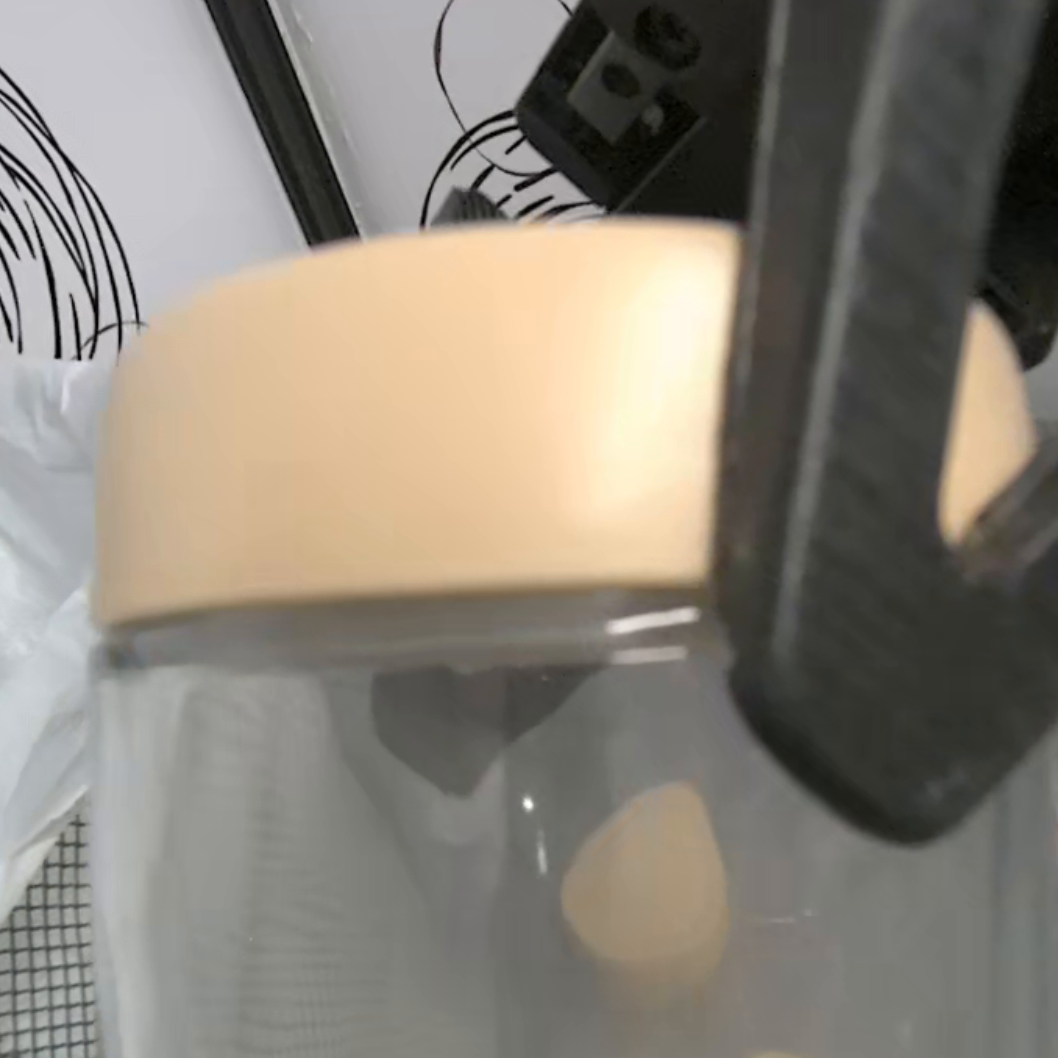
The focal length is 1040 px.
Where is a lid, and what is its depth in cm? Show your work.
Location: (400, 417)
Endpoints: (405, 235), (429, 595)
Apparent size = √((429 − 405)² + (595 − 235)²) = 361 px
Real size ≈ 1.9 cm
Depth = focal length × real size / apparent size = 1040 × 1.9 / 361 = 5.5 cm
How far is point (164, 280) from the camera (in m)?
0.704
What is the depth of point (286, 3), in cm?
71.2
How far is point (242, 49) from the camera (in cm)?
72.0
